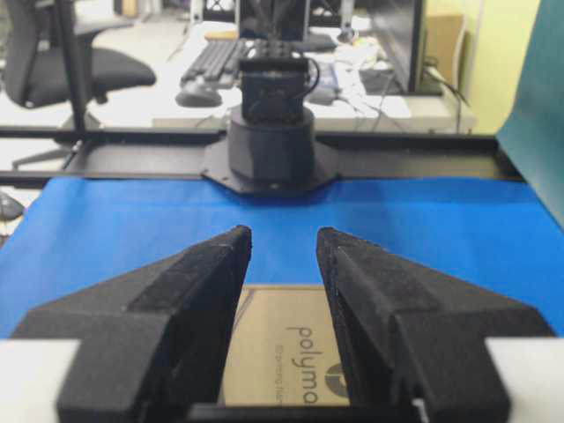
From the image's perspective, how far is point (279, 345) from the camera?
1.169 feet

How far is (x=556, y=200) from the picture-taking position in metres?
0.503

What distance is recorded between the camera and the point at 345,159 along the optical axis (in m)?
0.603

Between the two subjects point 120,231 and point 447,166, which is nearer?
point 120,231

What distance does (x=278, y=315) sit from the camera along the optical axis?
380 millimetres

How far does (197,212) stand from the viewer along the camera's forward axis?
0.500 meters

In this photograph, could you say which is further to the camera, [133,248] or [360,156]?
[360,156]

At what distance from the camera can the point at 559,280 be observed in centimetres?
42.6

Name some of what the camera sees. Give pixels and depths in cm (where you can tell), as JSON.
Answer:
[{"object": "office chair", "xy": [62, 62]}, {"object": "box", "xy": [272, 353], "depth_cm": 35.0}]

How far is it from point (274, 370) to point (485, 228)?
24.7 centimetres

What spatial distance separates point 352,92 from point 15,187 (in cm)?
69.8

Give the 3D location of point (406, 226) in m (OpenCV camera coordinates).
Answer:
(0.109, 0.006, 0.487)

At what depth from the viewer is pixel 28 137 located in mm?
647

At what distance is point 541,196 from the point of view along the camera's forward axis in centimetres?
53.0

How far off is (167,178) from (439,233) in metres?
0.258

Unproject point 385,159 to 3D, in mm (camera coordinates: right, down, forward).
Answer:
(114, -64, 608)

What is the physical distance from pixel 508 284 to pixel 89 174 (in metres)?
0.388
